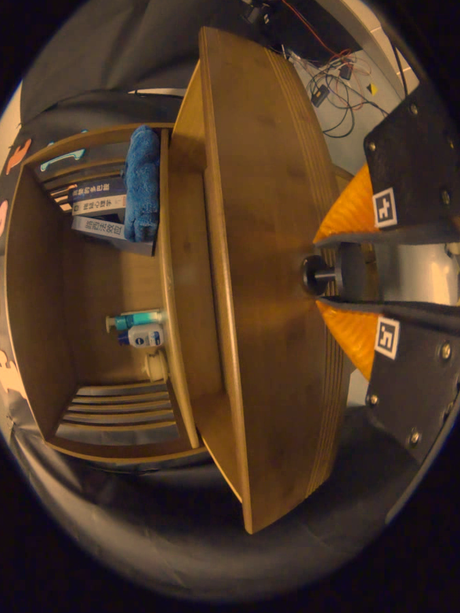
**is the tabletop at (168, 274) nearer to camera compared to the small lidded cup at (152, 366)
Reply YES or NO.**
YES

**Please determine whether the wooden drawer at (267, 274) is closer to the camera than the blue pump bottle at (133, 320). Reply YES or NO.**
YES

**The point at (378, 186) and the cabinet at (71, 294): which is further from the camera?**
the cabinet at (71, 294)

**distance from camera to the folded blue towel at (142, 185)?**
25.8 centimetres

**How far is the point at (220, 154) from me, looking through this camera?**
10.8 centimetres

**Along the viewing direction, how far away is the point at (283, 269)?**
13.0 centimetres

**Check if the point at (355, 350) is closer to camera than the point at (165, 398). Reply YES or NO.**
YES

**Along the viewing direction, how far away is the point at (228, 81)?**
10.4 centimetres

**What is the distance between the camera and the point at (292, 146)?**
13.0 centimetres

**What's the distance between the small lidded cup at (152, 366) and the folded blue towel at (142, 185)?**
43.6 centimetres

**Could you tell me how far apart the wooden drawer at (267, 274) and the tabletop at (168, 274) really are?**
20.6 centimetres

